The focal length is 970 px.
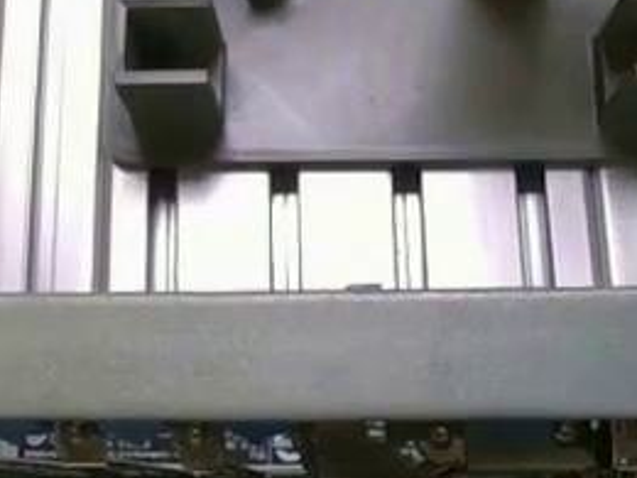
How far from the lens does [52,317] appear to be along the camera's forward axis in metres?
0.125

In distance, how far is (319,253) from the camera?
30.8 cm

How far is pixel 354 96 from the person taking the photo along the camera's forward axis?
0.316 metres

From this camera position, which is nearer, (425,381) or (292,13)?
(425,381)

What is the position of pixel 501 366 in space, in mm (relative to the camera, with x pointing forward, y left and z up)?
(124, -23, -16)

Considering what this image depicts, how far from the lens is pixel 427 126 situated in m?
0.314

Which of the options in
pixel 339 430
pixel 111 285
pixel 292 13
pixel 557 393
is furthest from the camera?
pixel 292 13

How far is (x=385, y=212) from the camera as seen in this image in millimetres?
312

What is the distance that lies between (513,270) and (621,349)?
0.184m

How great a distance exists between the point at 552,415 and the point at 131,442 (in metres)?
0.072

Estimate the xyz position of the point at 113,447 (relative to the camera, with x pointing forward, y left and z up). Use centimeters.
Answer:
(16.3, 3.5, -3.6)

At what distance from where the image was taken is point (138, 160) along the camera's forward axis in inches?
12.30

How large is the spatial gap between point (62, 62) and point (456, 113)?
0.437 ft

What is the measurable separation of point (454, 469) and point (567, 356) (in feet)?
0.170

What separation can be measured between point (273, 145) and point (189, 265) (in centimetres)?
4.7

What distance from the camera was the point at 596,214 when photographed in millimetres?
313

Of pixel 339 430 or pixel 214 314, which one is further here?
pixel 339 430

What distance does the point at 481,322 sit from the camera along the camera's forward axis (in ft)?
0.410

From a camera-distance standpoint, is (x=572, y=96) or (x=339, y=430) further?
(x=572, y=96)

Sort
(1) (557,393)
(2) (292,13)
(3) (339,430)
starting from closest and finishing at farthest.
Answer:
(1) (557,393) → (3) (339,430) → (2) (292,13)

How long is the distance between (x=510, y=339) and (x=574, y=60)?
0.709ft

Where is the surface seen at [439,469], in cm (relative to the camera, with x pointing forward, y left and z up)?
(16.4, -2.0, -3.9)

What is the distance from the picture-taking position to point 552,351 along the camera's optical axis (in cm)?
12.4
